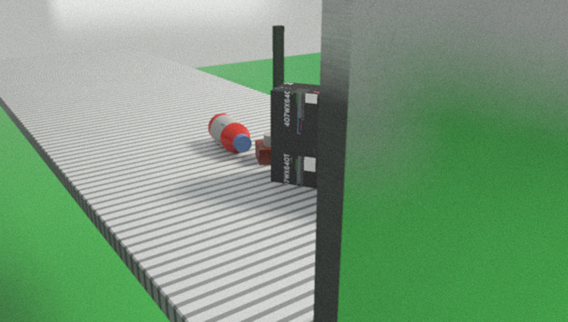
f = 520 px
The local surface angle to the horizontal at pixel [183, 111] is 0 deg.
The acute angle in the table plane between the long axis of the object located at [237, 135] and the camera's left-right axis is 63 deg.
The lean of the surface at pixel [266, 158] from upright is 0 deg.
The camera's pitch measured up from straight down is 69 deg.
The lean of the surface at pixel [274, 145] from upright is 0 deg.
